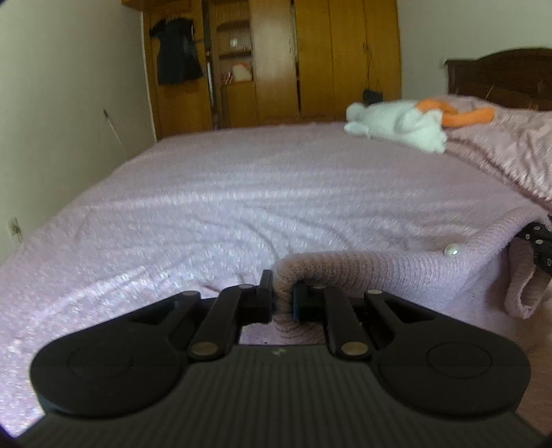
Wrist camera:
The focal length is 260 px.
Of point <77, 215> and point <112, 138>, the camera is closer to point <77, 215>.
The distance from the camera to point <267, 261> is 1.1 feet.
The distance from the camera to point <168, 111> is 10.2 feet.
